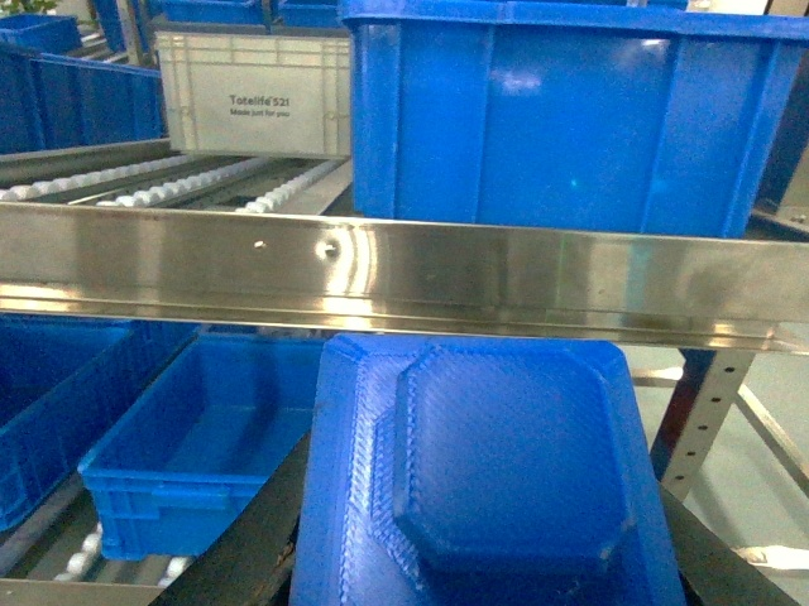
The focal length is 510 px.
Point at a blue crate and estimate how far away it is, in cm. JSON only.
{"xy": [178, 491], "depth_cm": 68.2}
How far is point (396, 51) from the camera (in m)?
0.364
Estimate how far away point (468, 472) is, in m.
0.061
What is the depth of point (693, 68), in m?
0.364
